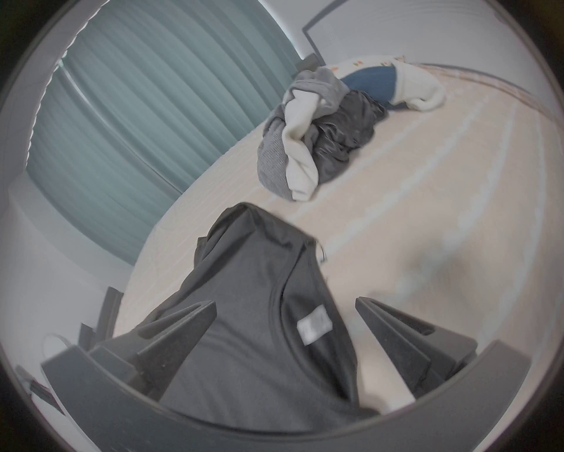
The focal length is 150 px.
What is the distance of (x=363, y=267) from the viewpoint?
12.6 centimetres

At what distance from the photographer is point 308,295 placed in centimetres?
13.4

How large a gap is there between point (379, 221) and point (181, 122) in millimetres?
1585

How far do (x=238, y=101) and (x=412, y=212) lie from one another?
1.50 m

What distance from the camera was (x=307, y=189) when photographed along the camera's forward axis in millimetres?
206

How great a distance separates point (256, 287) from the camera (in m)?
0.17

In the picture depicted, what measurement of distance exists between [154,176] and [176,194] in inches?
11.48

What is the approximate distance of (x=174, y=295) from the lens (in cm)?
25.2

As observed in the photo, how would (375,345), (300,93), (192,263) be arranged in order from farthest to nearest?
(192,263), (300,93), (375,345)

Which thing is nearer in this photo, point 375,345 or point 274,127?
point 375,345

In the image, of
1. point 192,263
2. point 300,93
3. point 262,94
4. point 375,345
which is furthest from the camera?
point 262,94

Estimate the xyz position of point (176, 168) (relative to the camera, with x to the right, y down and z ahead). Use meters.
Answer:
(-1.022, -0.554, 1.244)

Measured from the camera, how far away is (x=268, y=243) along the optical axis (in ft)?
0.66

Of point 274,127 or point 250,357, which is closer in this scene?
point 250,357

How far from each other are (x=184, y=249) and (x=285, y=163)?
36.3cm

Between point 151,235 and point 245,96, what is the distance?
1.45 meters

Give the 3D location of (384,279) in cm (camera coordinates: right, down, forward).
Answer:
(8.7, 4.5, 10.9)

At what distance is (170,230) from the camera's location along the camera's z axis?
647 mm

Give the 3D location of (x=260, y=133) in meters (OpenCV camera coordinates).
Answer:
(-0.113, -0.483, 0.722)

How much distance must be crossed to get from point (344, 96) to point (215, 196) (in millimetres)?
451

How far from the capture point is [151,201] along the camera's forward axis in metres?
1.34

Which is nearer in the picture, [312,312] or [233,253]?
[312,312]

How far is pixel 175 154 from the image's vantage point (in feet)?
3.82
